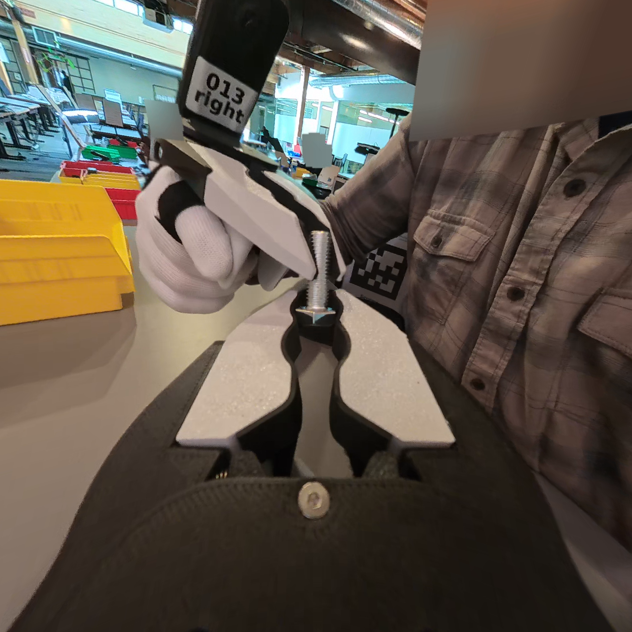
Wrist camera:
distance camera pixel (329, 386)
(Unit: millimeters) 300 mm
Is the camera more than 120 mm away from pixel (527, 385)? yes
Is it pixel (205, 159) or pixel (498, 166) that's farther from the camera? pixel (498, 166)
